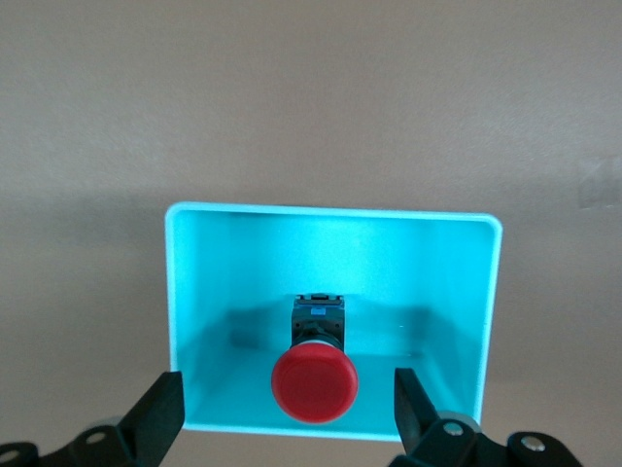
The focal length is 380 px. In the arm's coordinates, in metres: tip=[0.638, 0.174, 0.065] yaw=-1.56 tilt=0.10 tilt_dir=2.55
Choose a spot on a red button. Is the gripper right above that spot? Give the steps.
Red button: at (314, 383)
Where the gripper would land: (290, 380)
Gap right in the picture ≈ 0.011 m
Gap up in the picture ≈ 0.001 m
Picture right, in the arm's axes = (cos(yaw), sin(yaw)) = (cos(-1.56), sin(-1.56)) = (0.011, -1.000)
Picture up, in the arm's axes = (-sin(yaw), cos(yaw)) = (1.000, 0.011)
Move = gap right * picture right + gap up * picture up = 0.011 * (0.011, -1.000) + 0.001 * (1.000, 0.011) = (0.001, -0.011) m
New position = tip + move = (0.638, 0.174) + (0.001, -0.011) = (0.639, 0.163) m
Length of the move = sqrt(0.001^2 + (-0.011)^2) = 0.011 m
Lined up (within 0.02 m)? 0.011 < 0.02, so yes
